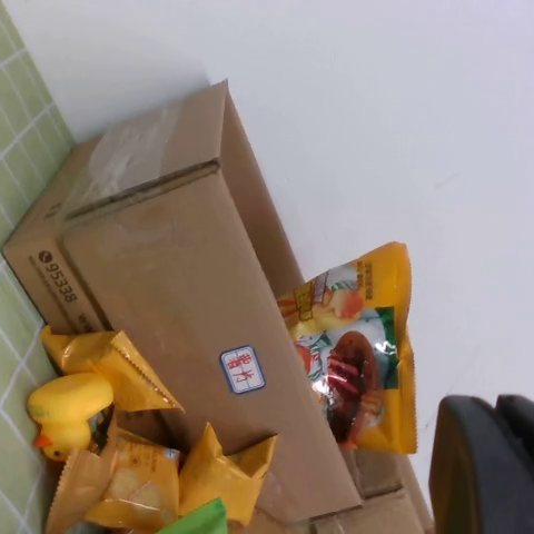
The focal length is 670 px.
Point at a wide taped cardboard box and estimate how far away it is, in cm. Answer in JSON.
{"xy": [154, 239], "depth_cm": 40.5}
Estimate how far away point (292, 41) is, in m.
0.560
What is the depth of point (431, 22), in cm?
55.2
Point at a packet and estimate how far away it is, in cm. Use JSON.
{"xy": [346, 317], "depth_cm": 52.0}
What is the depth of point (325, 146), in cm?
60.4
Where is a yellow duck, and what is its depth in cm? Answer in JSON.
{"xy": [65, 403], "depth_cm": 38.9}
